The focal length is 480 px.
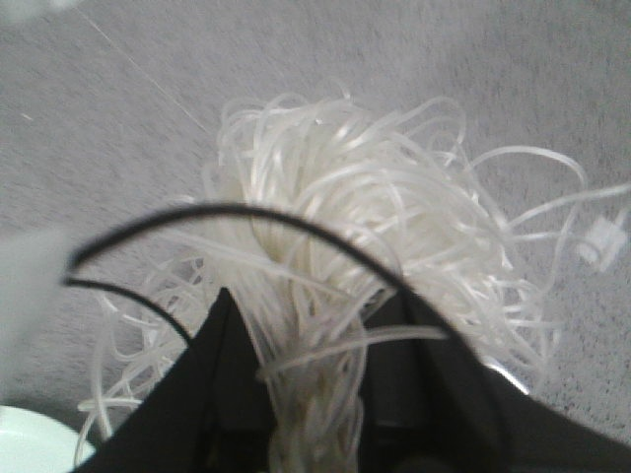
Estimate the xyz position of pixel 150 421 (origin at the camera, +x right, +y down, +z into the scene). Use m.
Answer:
(-0.023, 0.029, 0.069)

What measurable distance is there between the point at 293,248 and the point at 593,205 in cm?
36.0

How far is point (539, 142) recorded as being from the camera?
1.378 feet

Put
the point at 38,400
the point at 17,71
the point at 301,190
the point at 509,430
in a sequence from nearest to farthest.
the point at 509,430
the point at 301,190
the point at 38,400
the point at 17,71

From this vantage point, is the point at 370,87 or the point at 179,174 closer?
the point at 179,174

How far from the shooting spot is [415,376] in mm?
87

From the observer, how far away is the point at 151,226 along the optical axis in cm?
34.1

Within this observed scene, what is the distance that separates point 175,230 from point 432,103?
9.60 inches

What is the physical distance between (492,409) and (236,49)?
1.373 feet

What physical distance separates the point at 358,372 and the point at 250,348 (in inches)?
0.81

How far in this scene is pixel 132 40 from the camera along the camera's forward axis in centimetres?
43.0

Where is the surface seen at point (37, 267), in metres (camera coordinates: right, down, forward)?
(-0.182, 0.034, 0.318)

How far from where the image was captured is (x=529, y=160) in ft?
1.344

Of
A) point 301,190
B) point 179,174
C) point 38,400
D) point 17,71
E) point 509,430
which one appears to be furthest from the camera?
point 17,71

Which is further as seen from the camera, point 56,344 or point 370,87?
point 370,87

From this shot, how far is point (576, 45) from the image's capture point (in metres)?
0.487

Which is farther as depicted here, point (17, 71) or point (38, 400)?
point (17, 71)

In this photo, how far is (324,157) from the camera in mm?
132

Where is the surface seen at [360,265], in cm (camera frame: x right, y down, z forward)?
(1.1, 1.2, 11.5)

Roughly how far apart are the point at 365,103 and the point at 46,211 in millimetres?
261

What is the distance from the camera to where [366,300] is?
0.106m

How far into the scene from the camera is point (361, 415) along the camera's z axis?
0.087 m

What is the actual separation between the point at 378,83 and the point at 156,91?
7.53 inches
